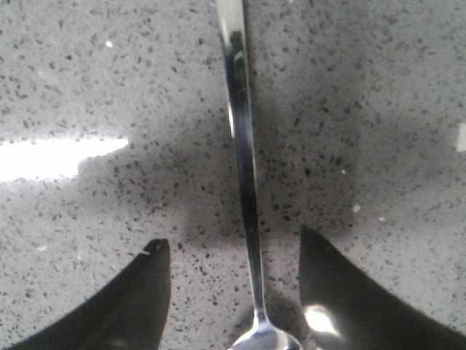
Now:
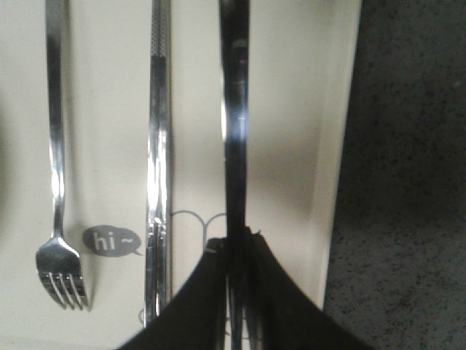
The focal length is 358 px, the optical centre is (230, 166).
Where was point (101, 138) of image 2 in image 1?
out of view
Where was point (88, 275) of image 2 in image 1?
out of view
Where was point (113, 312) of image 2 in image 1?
out of view
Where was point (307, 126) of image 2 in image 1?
out of view
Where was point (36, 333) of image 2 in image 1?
out of view
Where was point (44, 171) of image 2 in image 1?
out of view
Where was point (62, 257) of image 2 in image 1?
out of view
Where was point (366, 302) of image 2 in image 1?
out of view
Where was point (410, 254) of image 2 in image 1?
out of view
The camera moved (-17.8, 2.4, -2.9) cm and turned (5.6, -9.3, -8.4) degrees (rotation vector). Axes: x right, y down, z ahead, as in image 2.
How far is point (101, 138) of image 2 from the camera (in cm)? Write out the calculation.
Same point in image 1: out of view, so can't triangulate
Depth ≈ 18.4 cm
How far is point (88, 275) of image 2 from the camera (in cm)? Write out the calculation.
Same point in image 1: out of view, so can't triangulate
Depth ≈ 20.1 cm
